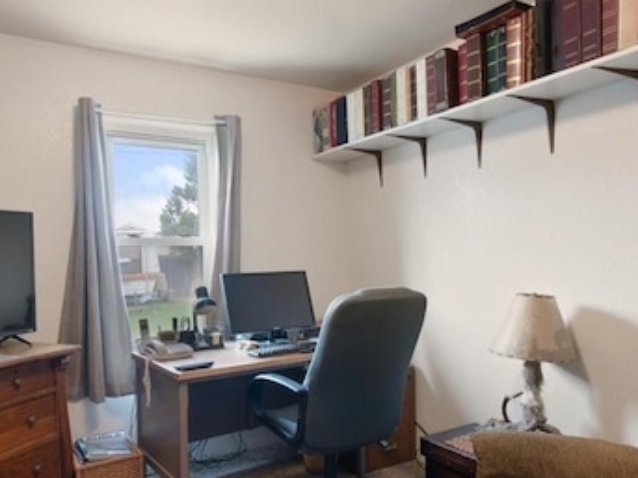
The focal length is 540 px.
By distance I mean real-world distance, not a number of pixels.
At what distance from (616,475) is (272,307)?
187 centimetres

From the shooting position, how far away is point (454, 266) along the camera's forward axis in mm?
2859

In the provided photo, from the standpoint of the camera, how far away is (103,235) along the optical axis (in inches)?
108

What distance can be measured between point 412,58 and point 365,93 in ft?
1.13

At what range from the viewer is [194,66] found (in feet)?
10.4

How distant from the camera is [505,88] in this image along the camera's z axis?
2.26m

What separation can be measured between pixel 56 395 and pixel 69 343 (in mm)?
377

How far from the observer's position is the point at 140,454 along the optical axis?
2.50 meters

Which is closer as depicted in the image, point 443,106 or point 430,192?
point 443,106

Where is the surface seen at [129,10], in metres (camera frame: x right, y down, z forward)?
(-0.85, -1.02, 2.45)

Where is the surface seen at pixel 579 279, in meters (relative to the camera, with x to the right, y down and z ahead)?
(1.09, 0.17, 2.24)

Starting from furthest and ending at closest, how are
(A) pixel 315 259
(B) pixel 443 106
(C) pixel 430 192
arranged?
1. (A) pixel 315 259
2. (C) pixel 430 192
3. (B) pixel 443 106

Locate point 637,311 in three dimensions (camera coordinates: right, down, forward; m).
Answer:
(1.21, 0.28, 2.03)

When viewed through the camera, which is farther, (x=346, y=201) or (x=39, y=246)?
(x=346, y=201)

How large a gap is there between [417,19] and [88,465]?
2.56m

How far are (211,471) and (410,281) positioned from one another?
62.0 inches

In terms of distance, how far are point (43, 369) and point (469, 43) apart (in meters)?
2.35

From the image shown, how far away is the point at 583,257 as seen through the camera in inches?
87.7

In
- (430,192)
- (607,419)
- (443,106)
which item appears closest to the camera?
(607,419)

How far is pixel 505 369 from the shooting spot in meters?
2.57

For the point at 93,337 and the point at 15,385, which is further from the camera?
the point at 93,337

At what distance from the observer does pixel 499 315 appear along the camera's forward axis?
2.60 meters

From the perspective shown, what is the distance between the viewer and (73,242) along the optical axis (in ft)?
9.02
